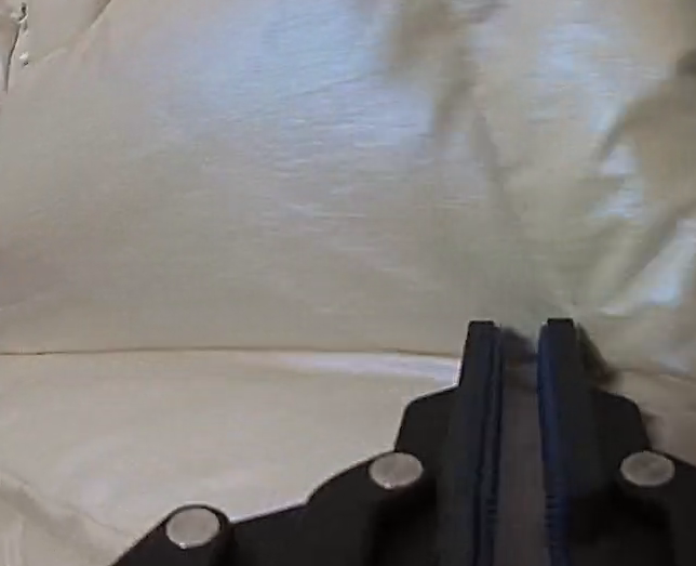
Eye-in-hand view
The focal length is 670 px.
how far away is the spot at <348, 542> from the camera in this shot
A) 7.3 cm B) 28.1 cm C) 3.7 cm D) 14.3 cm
A)
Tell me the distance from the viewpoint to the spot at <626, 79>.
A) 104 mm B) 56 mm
A)
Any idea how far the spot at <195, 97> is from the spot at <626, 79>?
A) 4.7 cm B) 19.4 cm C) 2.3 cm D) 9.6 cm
D)
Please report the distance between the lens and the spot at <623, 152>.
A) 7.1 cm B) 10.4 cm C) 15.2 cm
B)
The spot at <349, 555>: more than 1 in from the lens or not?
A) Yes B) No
A)
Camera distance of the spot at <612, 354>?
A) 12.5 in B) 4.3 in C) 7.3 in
B)
